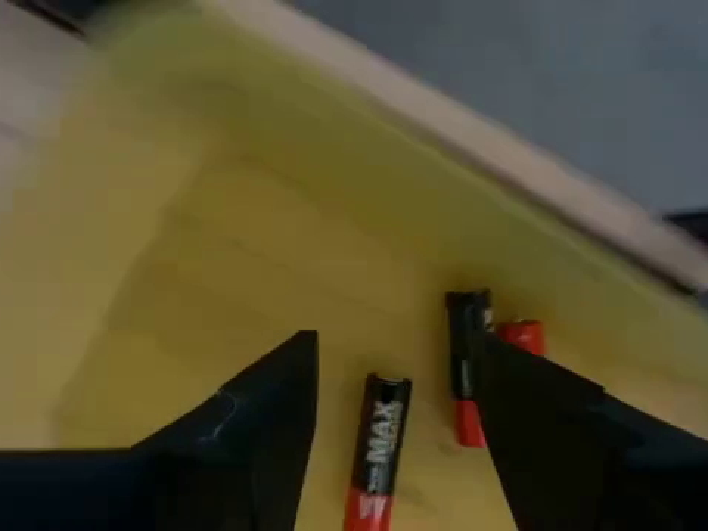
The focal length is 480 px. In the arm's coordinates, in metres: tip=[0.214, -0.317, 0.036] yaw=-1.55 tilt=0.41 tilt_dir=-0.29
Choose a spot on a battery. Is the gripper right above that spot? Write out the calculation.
Battery: pixel (384, 410)
Spot straight below the gripper: (359, 328)
Offset right in the image ≈ 0.005 m
Offset up in the image ≈ -0.024 m
Image right, in the arm's axes = (cos(yaw), sin(yaw)) = (cos(-1.55), sin(-1.55)) = (0.021, -1.000)
Image up, in the arm's axes = (-sin(yaw), cos(yaw)) = (1.000, 0.021)
Move = offset right · image right + offset up · image up = 0.005 · (0.021, -1.000) + (-0.024) · (1.000, 0.021) = (-0.024, -0.006) m
Target = tip + move = (0.214, -0.317) + (-0.024, -0.006) = (0.190, -0.323) m
Length of the move = √((-0.024)² + (-0.006)²) = 0.025 m
Lined up (within 0.02 m)? 0.025 ≥ 0.02, so no
